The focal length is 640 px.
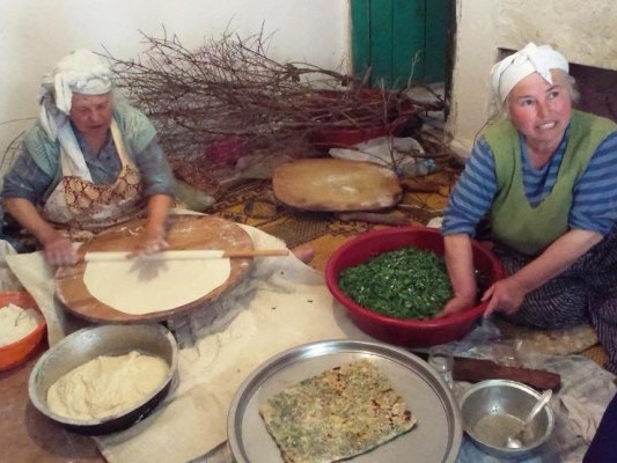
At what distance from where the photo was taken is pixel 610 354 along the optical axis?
2.11 metres

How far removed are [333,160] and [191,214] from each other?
42.0 inches

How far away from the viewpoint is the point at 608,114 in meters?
3.01

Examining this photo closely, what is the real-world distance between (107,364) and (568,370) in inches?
58.1

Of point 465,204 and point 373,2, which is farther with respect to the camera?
point 373,2

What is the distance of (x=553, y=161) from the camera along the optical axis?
6.46 ft

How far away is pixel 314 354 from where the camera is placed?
6.52ft

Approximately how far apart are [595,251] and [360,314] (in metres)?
0.84

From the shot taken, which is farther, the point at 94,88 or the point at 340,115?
the point at 340,115

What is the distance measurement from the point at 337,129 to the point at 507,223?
156 centimetres

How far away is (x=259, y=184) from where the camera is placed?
11.3 feet

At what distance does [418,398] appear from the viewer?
1.82m

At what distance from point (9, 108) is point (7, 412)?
5.33ft

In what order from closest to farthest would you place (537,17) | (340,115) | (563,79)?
(563,79)
(537,17)
(340,115)

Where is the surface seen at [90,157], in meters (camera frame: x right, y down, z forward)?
(-0.82, -0.28, 2.41)

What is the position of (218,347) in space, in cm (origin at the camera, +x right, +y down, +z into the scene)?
(-31, 40, 221)

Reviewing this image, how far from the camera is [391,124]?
347 cm

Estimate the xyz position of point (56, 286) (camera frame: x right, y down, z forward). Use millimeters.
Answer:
(-869, 189, 2190)

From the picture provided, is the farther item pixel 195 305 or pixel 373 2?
pixel 373 2

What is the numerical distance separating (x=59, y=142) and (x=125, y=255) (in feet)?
1.60

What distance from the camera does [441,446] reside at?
1.68 m

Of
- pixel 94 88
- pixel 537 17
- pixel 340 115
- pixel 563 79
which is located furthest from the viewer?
pixel 340 115

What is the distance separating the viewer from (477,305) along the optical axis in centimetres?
210
